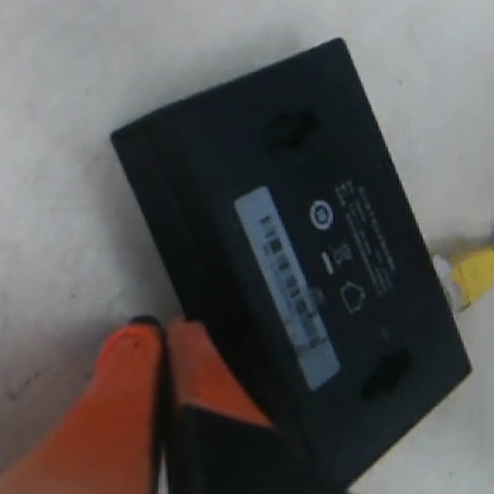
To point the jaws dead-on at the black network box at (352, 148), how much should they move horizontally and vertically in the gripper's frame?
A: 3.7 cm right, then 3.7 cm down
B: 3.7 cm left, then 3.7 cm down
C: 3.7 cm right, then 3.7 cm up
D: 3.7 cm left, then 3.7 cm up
C: 3.7 cm right, then 3.7 cm up
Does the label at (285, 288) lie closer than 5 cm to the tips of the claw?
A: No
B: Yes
B: Yes
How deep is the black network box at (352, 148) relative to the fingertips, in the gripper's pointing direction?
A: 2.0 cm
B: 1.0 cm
A: 2.0 cm
